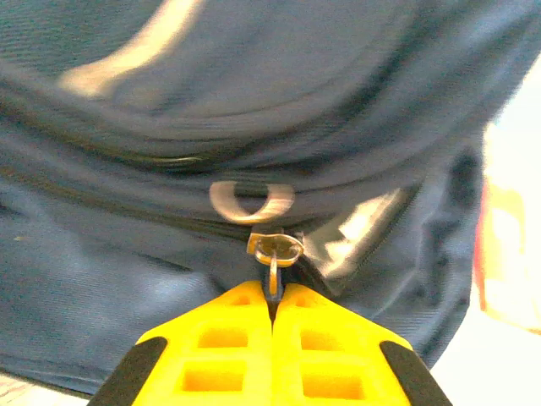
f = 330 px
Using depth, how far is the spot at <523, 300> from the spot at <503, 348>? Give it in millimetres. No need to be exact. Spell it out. fifty-six millimetres
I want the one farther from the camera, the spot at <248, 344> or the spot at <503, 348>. the spot at <503, 348>
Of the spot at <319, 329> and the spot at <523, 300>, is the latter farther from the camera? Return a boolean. true
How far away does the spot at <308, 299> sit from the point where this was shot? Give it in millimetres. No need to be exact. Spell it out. eighty-one millimetres
